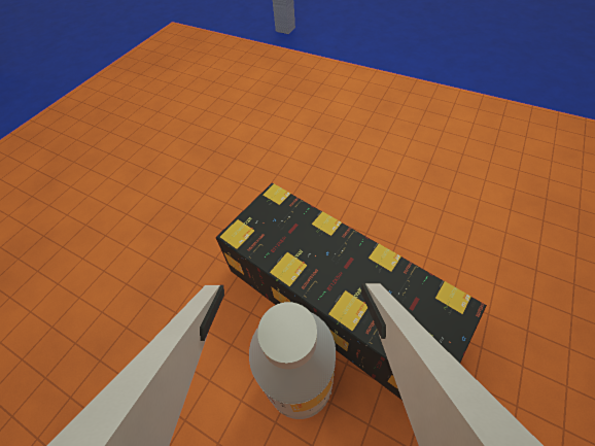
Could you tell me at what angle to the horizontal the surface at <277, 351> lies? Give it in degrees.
0
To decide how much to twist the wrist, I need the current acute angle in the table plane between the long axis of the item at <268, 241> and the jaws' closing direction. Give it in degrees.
38
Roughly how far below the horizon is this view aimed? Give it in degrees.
56
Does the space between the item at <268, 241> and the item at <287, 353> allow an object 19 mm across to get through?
No.
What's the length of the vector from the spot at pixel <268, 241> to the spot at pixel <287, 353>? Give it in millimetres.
117
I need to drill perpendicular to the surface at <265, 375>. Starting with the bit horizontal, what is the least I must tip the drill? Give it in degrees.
28
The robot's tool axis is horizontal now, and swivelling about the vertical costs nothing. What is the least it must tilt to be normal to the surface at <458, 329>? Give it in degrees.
90
